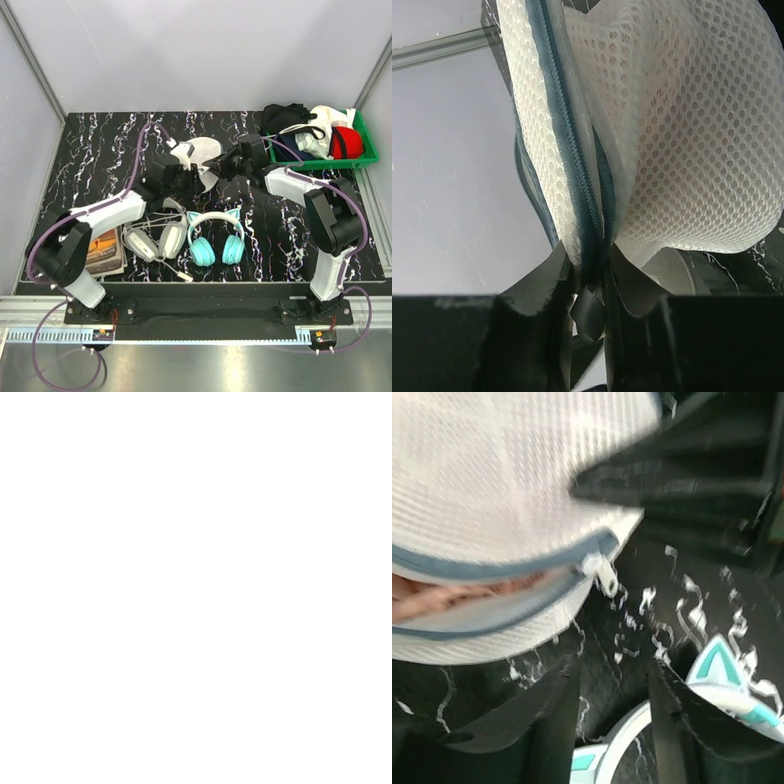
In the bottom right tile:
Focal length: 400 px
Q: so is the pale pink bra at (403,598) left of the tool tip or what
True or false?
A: true
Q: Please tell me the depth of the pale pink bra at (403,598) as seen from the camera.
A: roughly 6.5 in
